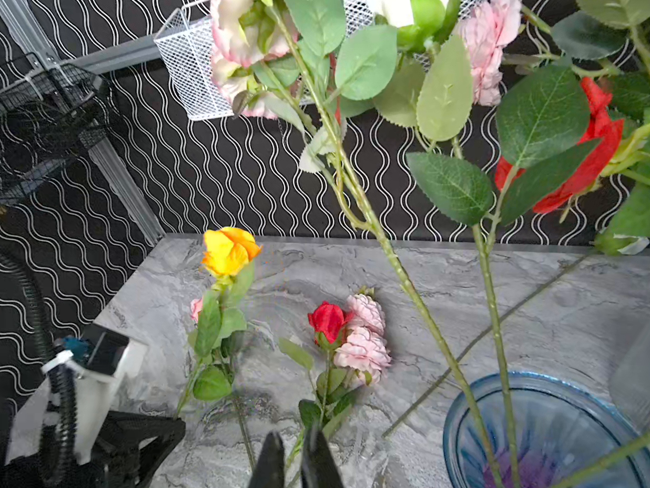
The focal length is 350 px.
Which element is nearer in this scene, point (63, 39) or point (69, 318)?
point (63, 39)

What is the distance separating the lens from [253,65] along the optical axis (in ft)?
0.807

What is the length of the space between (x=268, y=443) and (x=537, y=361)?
1.581 ft

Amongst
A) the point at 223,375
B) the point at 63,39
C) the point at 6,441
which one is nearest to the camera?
the point at 6,441

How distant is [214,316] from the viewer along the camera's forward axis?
41.4 cm

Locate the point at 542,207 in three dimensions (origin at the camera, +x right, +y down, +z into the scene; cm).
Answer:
(14.7, -2.3, 25.6)

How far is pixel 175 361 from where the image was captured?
0.581 metres

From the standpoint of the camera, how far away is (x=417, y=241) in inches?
26.96

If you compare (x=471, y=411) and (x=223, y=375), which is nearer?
(x=471, y=411)

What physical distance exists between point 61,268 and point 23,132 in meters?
0.261

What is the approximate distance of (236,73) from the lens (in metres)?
0.295

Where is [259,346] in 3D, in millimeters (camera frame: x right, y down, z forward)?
(-111, 157, 570)

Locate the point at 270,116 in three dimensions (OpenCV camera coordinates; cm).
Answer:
(-5.4, -11.4, 33.4)

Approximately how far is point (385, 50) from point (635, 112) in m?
0.205

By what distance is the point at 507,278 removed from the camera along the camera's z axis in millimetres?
567

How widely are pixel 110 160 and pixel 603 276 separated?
0.954m

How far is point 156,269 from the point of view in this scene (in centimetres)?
78.1

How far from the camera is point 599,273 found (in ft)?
1.777

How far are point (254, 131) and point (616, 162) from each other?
0.549 m

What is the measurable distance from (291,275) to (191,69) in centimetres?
36.6

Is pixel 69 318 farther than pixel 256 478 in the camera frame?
Yes

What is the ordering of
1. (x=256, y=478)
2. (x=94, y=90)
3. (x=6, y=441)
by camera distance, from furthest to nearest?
(x=94, y=90) → (x=6, y=441) → (x=256, y=478)

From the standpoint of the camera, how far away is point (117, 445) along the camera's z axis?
26.5cm
